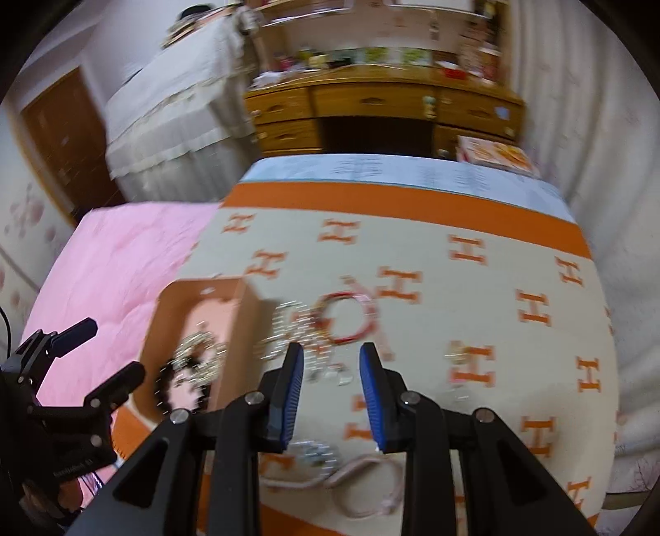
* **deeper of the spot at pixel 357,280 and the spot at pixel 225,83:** The spot at pixel 225,83.
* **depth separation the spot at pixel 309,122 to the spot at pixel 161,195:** 483 millimeters.
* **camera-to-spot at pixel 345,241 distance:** 327 millimeters.
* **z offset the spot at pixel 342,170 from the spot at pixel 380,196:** 62 millimeters.
